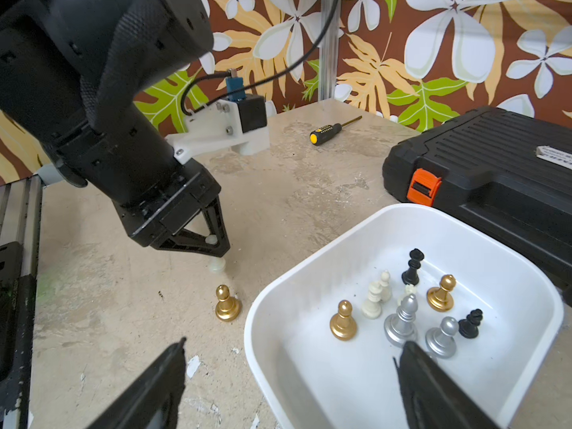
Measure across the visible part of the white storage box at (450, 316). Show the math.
Actual size ≈ 24.8 cm
Endpoints: (245, 346), (561, 300)
Size in pixels = sqrt((561 - 245)^2 + (346 - 300)^2) = 319 px
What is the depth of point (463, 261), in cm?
28.9
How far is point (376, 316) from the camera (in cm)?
27.3
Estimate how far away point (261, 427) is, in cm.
21.4
